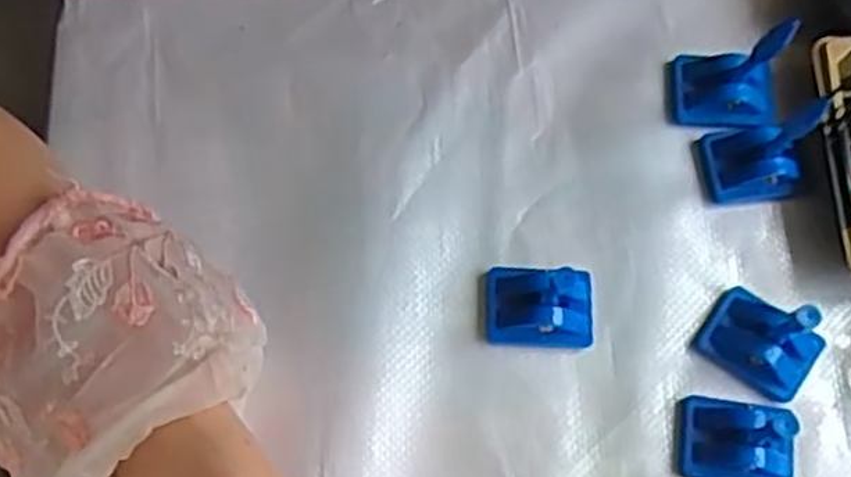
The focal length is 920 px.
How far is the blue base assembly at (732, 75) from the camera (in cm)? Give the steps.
Endpoints: (670, 122), (798, 21)
Physical size ≈ 7.0 cm
Size in pixels = √((798 − 670)² + (122 − 21)²) = 163 px
Depth = focal length × physical size ÷ size in pixels = 920 × 7.0 ÷ 163 = 39.5 cm
